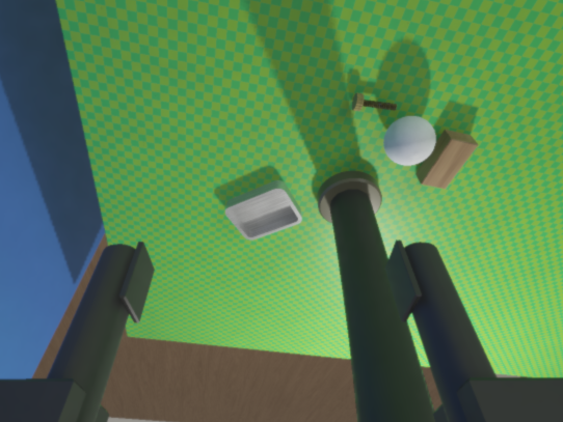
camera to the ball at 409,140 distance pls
roughly 38.6 cm
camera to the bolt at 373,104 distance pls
roughly 39.7 cm
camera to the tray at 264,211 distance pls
roughly 51.8 cm
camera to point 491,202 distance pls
roughly 51.8 cm
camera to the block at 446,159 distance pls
roughly 43.5 cm
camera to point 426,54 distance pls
roughly 37.5 cm
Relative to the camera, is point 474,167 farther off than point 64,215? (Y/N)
N
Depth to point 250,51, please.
roughly 36.7 cm
